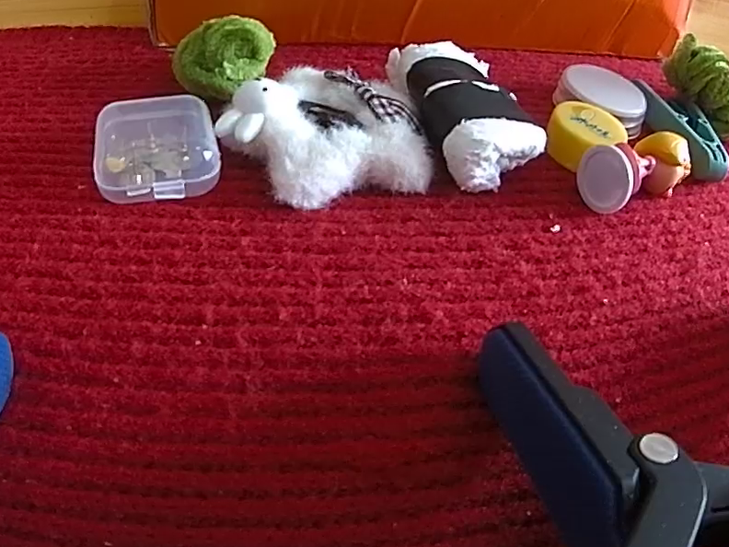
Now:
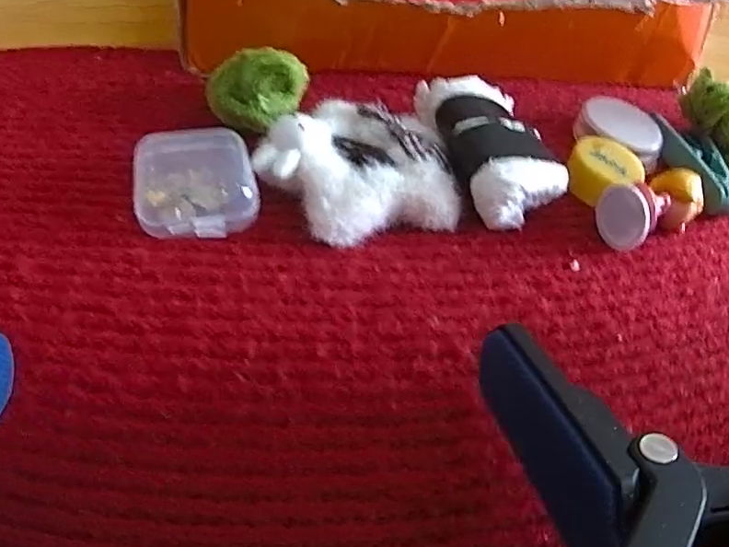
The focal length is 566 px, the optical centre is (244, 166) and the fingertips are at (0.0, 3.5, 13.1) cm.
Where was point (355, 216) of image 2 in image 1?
[320, 178]
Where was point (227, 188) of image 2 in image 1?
[188, 153]
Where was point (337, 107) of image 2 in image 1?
[305, 73]
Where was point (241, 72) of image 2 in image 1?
[206, 40]
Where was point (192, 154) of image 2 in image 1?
[155, 121]
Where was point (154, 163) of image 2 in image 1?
[115, 130]
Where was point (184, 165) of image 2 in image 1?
[146, 131]
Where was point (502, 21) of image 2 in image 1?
out of view
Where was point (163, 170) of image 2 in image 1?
[124, 137]
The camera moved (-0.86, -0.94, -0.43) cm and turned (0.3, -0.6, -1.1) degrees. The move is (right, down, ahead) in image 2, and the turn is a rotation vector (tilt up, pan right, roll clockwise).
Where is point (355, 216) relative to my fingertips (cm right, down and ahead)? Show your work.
Match in image 1: (320, 178)
Lens distortion: small
Corrected for the turn = (320, 178) rotated by (-0.3, 0.6, 1.1) degrees = (326, 183)
Parallax in y = 183 - 216 = -33 px
Pixels from centre = 183 - 166 = 17 px
Depth = (focal length × move down - pixels from centre × move ahead) / parallax = (566 × (-0.94) - 17 × (-0.43)) / (-33) = (-532.04 - (-7.31)) / (-33) = -524.73 / (-33) = 15.9 cm
Right of the camera = (x - centre x) × depth / focal length = (355 - 244) × 15.9 / 566 = 3.1 cm
Down from the camera = (y - centre y) × depth / focal length = (216 - 166) × 15.9 / 566 = 1.4 cm
Offset = (right, down, depth) - fingertips = (3.1, 1.4, 15.9) - (0.0, 3.5, 13.1) = (3.1, -2.1, 2.8) cm
If I closed now, would that point be between the fingertips? no
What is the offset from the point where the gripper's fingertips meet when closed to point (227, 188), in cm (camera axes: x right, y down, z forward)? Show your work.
Match in image 1: (188, 153)
Lens distortion: small
Corrected for the turn = (188, 153) rotated by (-0.3, 0.6, 1.1) degrees = (194, 155)
Parallax in x = 194 - 227 = -33 px
Pixels from centre = 194 - 244 = -50 px
Depth = (focal length × move right - pixels from centre × move ahead) / parallax = (566 × (-0.86) - (-50) × (-0.43)) / (-33) = (-486.76 - 21.5) / (-33) = -508.26 / (-33) = 15.4 cm
Right of the camera = (x - centre x) × depth / focal length = (227 - 244) × 15.4 / 566 = -0.5 cm
Down from the camera = (y - centre y) × depth / focal length = (188 - 166) × 15.4 / 566 = 0.6 cm
Offset = (right, down, depth) - fingertips = (-0.5, 0.6, 15.4) - (0.0, 3.5, 13.1) = (-0.5, -2.9, 2.3) cm
If I closed now, would that point be between the fingertips? no
